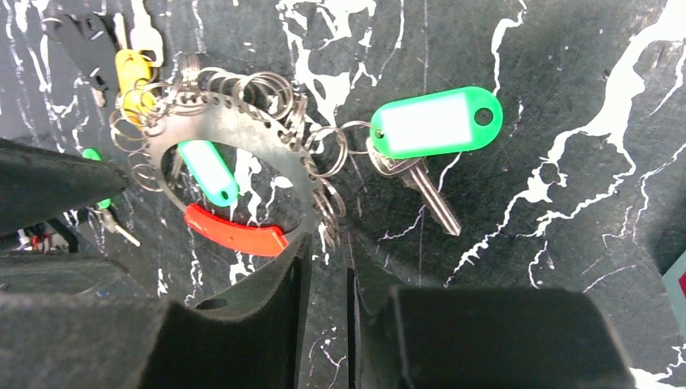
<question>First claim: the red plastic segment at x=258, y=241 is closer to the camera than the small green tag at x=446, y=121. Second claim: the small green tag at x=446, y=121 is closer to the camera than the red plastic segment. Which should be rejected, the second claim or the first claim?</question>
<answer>the first claim</answer>
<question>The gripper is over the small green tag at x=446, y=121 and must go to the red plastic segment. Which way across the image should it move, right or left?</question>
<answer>left</answer>
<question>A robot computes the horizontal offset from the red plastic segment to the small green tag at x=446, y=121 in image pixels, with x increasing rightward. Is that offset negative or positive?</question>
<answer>positive</answer>
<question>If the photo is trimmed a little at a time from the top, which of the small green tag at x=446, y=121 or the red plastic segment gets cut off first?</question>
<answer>the small green tag</answer>
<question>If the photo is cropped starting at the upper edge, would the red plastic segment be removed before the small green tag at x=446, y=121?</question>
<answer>no</answer>
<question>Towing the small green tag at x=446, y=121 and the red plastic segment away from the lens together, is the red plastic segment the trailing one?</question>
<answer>no</answer>
